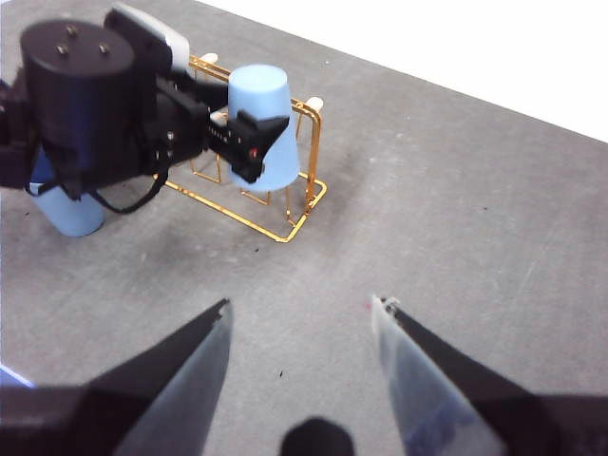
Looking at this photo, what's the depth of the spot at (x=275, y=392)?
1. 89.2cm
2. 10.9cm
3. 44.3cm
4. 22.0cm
3.
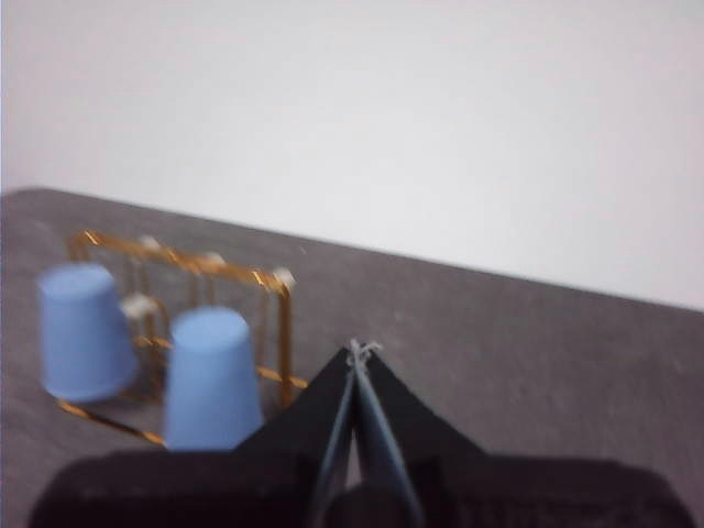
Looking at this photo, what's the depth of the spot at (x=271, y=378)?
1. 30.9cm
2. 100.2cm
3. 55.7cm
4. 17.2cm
3.
